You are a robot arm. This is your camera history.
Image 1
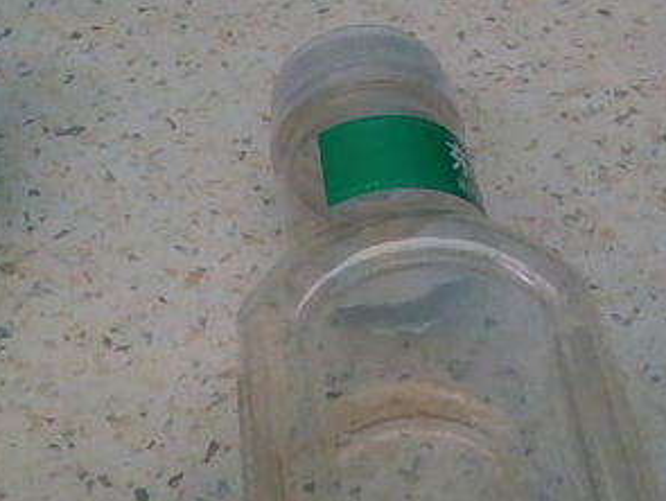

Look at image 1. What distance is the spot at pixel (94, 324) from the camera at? Approximately 195 millimeters.
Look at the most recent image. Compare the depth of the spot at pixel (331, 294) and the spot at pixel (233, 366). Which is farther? The spot at pixel (233, 366).
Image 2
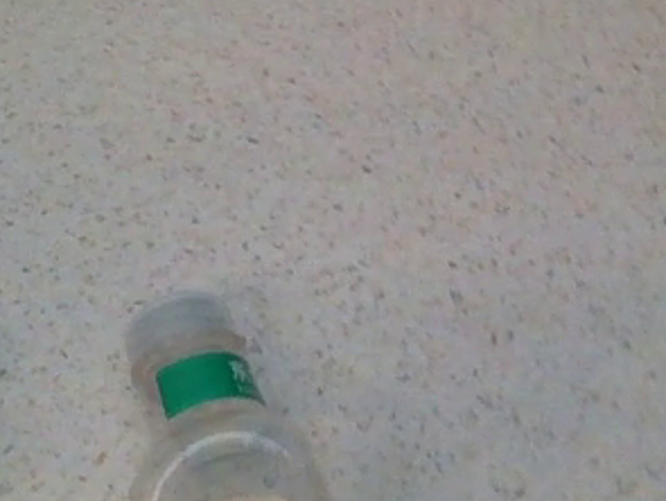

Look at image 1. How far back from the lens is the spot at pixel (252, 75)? Approximately 243 millimeters.
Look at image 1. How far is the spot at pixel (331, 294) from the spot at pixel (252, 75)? Approximately 124 millimeters.
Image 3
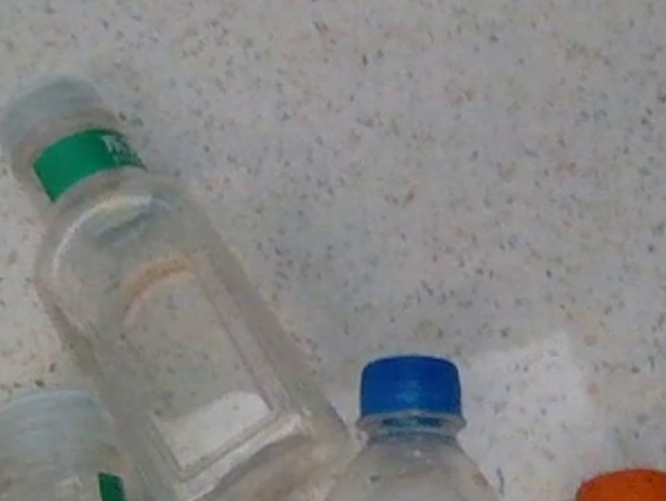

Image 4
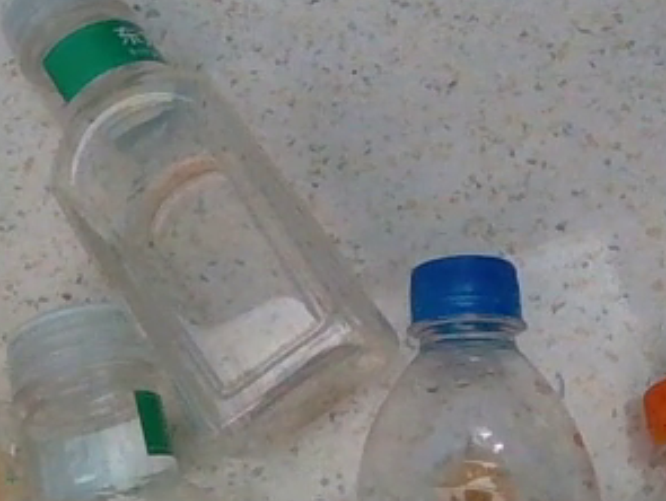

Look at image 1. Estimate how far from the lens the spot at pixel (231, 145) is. Approximately 227 millimeters.
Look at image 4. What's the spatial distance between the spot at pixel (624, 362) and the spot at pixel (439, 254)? Approximately 65 millimeters.
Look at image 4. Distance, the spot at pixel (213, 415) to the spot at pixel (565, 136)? Approximately 146 millimeters.
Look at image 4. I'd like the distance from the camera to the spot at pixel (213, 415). Approximately 224 millimeters.
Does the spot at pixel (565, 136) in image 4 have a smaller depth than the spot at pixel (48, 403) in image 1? No.
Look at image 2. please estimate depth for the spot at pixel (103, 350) Approximately 354 millimeters.
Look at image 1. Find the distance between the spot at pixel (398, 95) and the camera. Approximately 171 millimeters.
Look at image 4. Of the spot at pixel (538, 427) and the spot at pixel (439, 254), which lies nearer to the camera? The spot at pixel (538, 427).
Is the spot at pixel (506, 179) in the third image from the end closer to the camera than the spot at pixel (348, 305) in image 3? No.
